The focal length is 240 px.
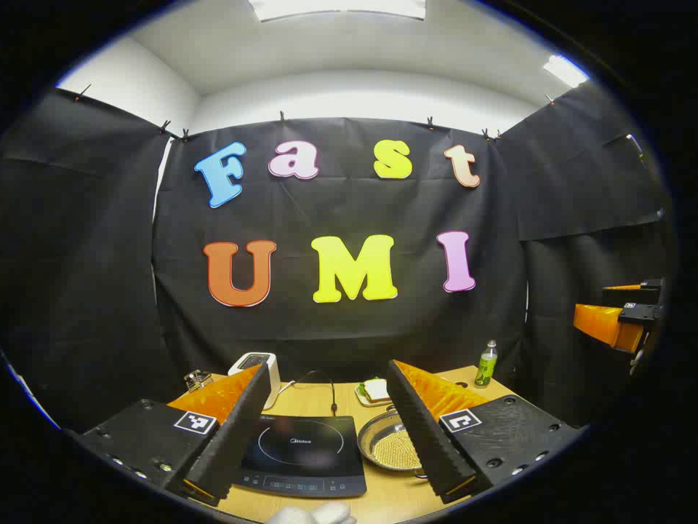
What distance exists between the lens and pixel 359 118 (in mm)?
977

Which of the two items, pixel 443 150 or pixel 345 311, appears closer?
pixel 345 311

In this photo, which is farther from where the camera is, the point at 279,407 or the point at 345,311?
the point at 345,311

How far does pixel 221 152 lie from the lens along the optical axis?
34.34 inches

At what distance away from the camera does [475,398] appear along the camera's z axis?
8.4cm

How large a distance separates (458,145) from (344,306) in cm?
107.0

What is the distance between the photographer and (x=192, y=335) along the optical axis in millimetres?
779

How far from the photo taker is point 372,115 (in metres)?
1.011

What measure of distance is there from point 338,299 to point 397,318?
0.834ft

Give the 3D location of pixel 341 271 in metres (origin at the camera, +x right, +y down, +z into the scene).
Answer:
(-0.029, 0.040, 0.904)

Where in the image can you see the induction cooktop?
[302,455]

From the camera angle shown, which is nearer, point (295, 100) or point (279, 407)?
point (279, 407)

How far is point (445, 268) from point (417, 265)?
128 millimetres

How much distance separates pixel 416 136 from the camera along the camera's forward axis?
999mm

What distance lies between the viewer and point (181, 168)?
843 mm

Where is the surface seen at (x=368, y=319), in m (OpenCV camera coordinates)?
(0.081, 0.258, 0.890)

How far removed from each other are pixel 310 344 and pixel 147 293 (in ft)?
2.419

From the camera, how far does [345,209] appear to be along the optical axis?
0.923 metres
